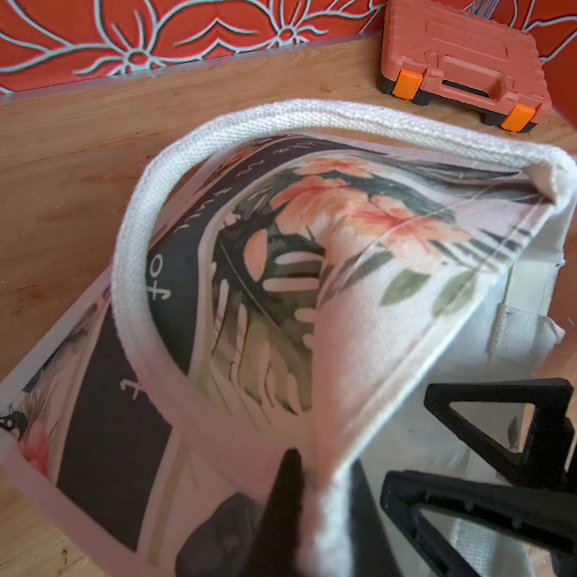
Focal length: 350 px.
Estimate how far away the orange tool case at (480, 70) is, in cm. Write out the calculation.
True span ~ 26.6 cm
Endpoints: (382, 38), (547, 92)
Apparent span = sqrt((547 - 382)**2 + (92 - 38)**2) = 174 px
Distance = focal length * true span / apparent span = 350 * 26.6 / 174 = 53.5 cm
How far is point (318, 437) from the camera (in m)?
0.09
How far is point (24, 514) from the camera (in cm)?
26.2
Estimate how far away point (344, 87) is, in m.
0.54
